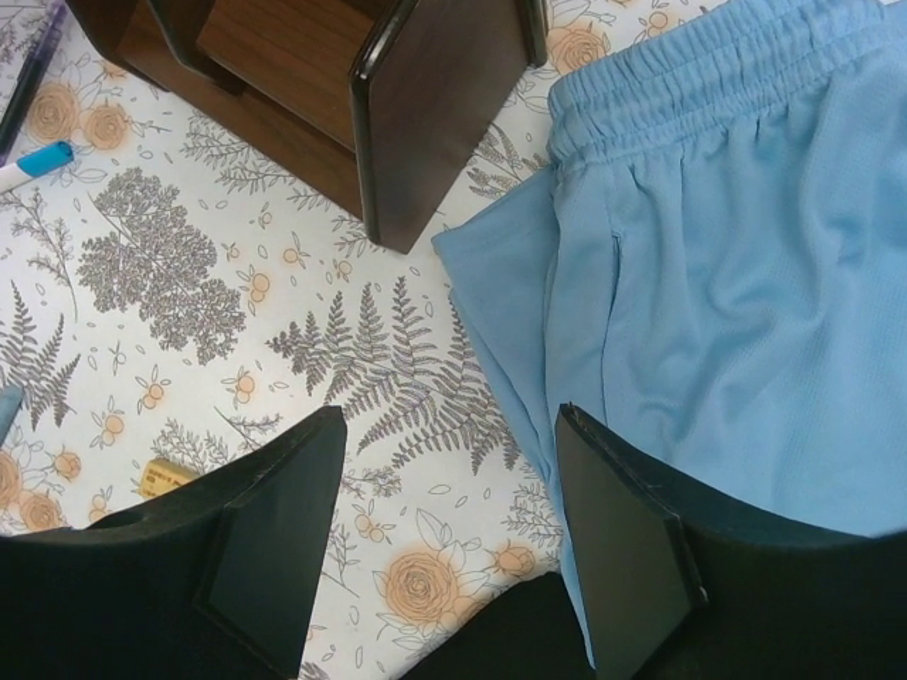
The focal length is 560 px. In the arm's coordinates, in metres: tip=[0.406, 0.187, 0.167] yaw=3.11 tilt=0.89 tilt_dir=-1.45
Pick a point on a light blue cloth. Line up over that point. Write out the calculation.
Light blue cloth: pixel (695, 282)
Where the gripper would land: (501, 385)
Error right in the image ≈ 0.089 m
Error up in the image ≈ 0.049 m
Image right, in the arm's axes = (cos(yaw), sin(yaw)) = (cos(3.11), sin(3.11)) = (-1.000, 0.032)
Image up, in the arm's axes = (-sin(yaw), cos(yaw)) = (-0.032, -1.000)
Move = error right × image right + error up × image up = 0.089 × (-1.000, 0.032) + 0.049 × (-0.032, -1.000) = (-0.091, -0.046) m
New position = tip + move = (0.406, 0.187) + (-0.091, -0.046) = (0.315, 0.141) m
Distance to move = √((-0.091)² + (-0.046)²) = 0.102 m
Already lined up (within 0.02 m)? 0.102 ≥ 0.02, so no
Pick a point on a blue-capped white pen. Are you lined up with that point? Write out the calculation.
Blue-capped white pen: pixel (58, 155)
Where the gripper would land: (501, 385)
Error right in the image ≈ -0.270 m
Error up in the image ≈ 0.136 m
Image right, in the arm's axes = (cos(yaw), sin(yaw)) = (cos(3.11), sin(3.11)) = (-1.000, 0.032)
Image up, in the arm's axes = (-sin(yaw), cos(yaw)) = (-0.032, -1.000)
Move = error right × image right + error up × image up = -0.270 × (-1.000, 0.032) + 0.136 × (-0.032, -1.000) = (0.266, -0.145) m
New position = tip + move = (0.406, 0.187) + (0.266, -0.145) = (0.672, 0.042) m
Distance to move = √(0.266² + (-0.145)²) = 0.303 m
Lined up (within 0.02 m)? 0.303 ≥ 0.02, so no
